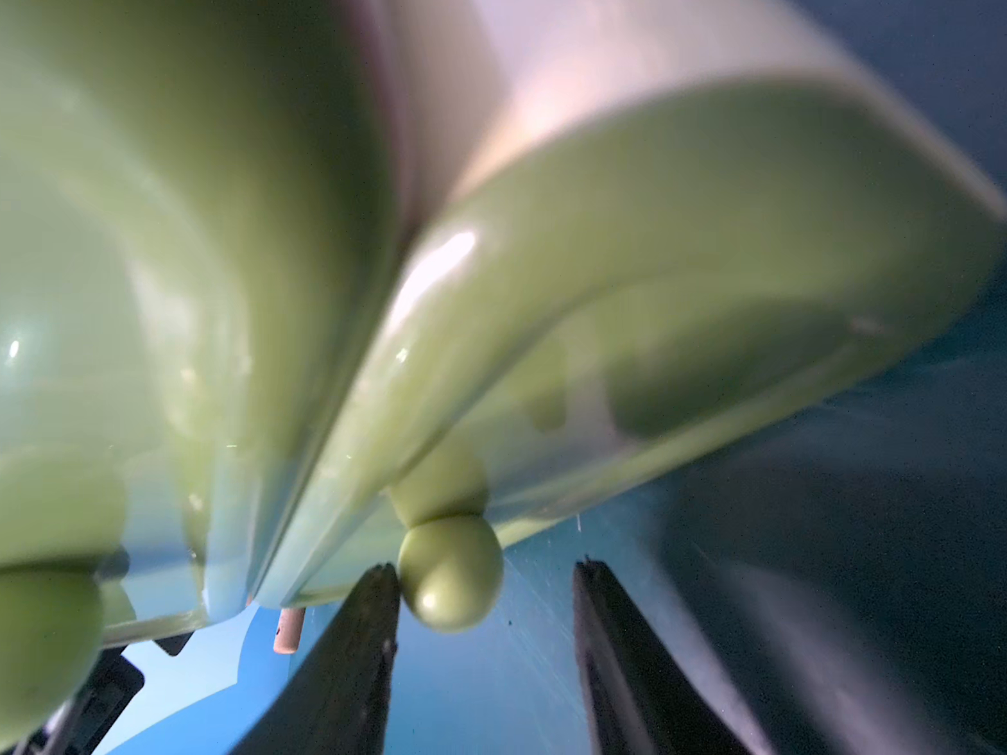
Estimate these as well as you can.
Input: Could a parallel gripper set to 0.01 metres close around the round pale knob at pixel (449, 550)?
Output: No
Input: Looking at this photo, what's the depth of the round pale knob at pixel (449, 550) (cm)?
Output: 9.1
